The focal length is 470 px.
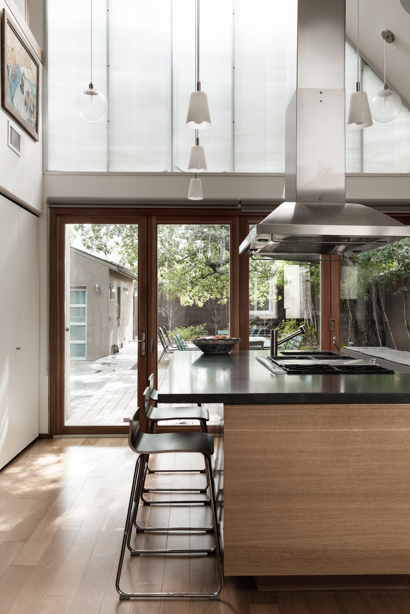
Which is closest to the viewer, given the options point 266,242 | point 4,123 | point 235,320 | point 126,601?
point 126,601

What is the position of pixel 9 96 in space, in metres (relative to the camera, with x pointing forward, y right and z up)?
(3.72, -1.55, 1.67)

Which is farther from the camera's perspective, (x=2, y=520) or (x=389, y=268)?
(x=389, y=268)

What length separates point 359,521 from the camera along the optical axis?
6.89 ft

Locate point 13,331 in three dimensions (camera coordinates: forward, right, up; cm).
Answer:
(399, -164, -21)

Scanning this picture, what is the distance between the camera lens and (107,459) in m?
4.04

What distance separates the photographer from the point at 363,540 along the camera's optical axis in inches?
82.7

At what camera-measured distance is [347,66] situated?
16.1 ft

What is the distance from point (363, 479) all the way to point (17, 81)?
393cm

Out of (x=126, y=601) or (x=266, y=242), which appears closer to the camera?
(x=126, y=601)

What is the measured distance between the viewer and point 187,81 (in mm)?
4805

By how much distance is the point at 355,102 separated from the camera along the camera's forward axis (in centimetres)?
294

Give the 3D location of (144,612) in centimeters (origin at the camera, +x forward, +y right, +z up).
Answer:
(201, -26, -132)

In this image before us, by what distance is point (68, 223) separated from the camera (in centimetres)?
475

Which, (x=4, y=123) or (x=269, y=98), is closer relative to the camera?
(x=4, y=123)

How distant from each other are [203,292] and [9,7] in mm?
2916

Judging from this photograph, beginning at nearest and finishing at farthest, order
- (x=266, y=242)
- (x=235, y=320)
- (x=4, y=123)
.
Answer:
1. (x=266, y=242)
2. (x=4, y=123)
3. (x=235, y=320)

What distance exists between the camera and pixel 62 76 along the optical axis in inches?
186

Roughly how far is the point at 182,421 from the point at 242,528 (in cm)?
269

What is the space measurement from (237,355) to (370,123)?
1.82 m

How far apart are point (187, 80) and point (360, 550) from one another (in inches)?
175

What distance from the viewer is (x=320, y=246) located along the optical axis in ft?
10.4

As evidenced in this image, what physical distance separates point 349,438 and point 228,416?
0.55m
